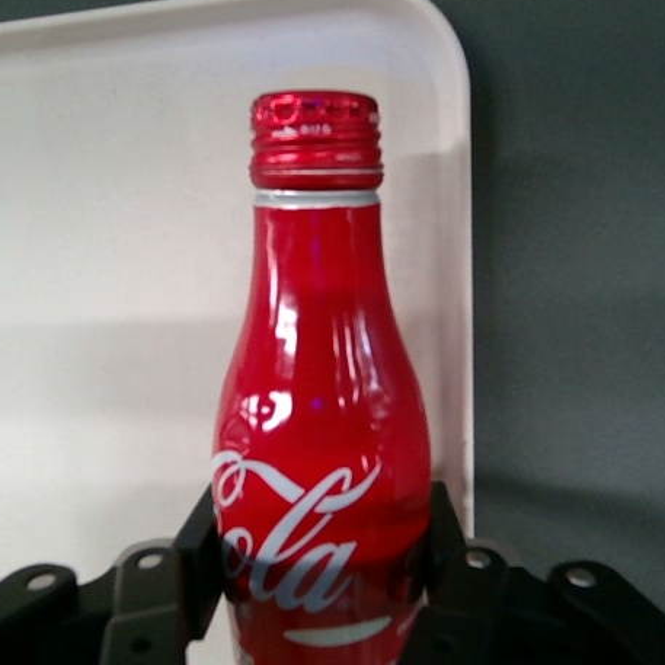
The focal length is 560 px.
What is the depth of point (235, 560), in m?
0.118
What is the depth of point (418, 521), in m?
0.122
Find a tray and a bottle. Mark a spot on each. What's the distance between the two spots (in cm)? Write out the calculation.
Tray: pixel (69, 191), depth ≈ 20.6 cm
Bottle: pixel (322, 443), depth ≈ 10.9 cm
Difference across the image ≈ 12.2 cm
Depth difference = 20.6 - 10.9 = 9.7 cm
Straight-line distance = √(difference across the image² + depth difference²) = √(12.2² + 9.7²) = 15.6 cm
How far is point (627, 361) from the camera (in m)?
0.175
